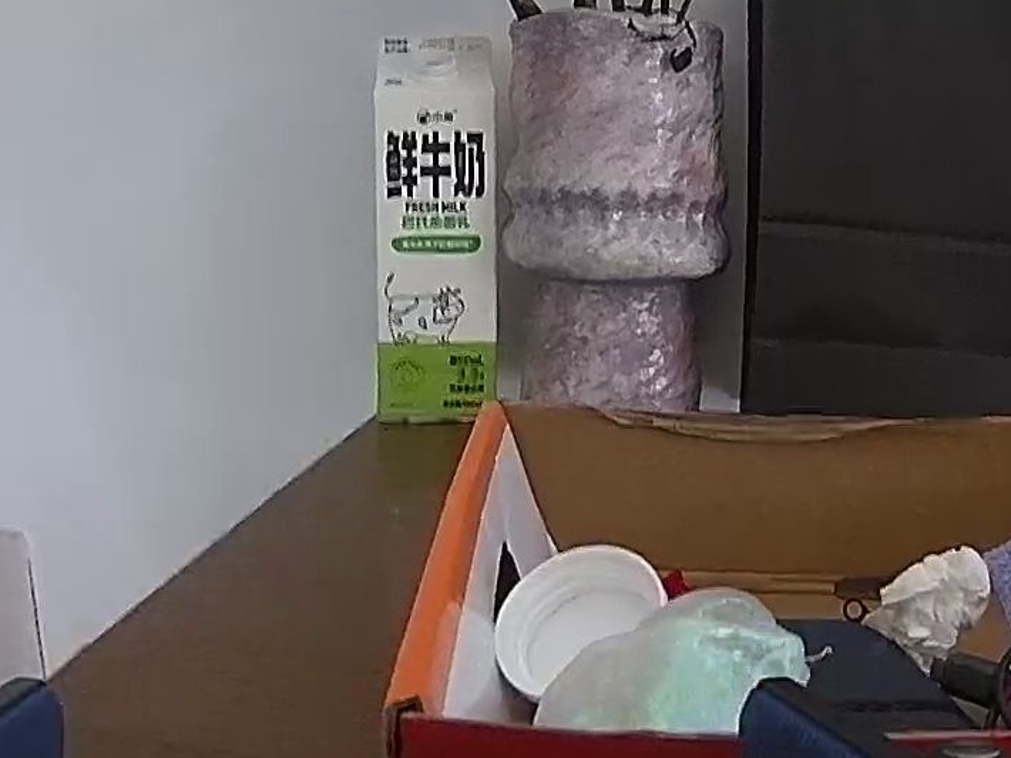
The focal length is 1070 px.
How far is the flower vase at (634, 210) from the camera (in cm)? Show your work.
True span ≈ 12.2 cm
Edge pixels: (507, 210), (722, 210)
Span in pixels = 722 − 507 = 215 px
Distance = focal length × true span / span in pixels = 1070 × 12.2 / 215 = 60.7 cm
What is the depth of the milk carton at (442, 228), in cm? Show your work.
True span ≈ 6.9 cm
Edge pixels: (377, 229), (495, 228)
Span in pixels = √((495 − 377)² + (229 − 228)²) = 118 px
Distance = focal length × true span / span in pixels = 1070 × 6.9 / 118 = 62.6 cm
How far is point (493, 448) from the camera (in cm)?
33.5
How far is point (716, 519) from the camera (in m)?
0.38
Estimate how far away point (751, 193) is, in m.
0.56
